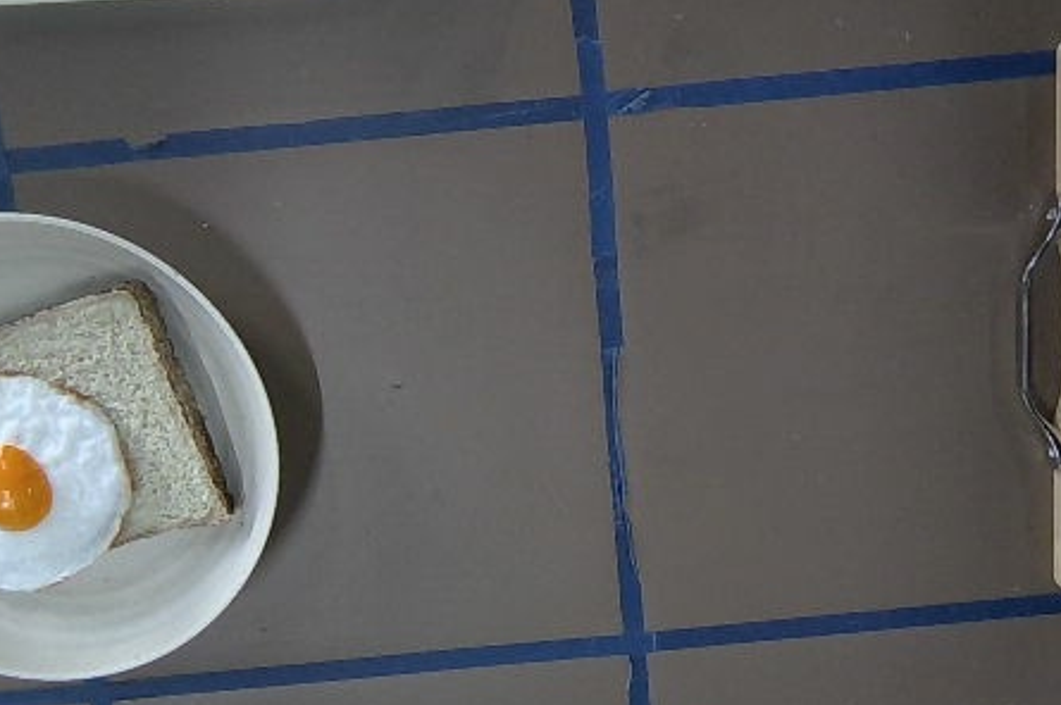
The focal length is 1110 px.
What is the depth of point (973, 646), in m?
0.505
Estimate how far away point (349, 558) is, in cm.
49.2
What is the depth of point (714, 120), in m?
0.452
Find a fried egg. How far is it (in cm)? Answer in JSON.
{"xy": [17, 491], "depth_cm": 44.8}
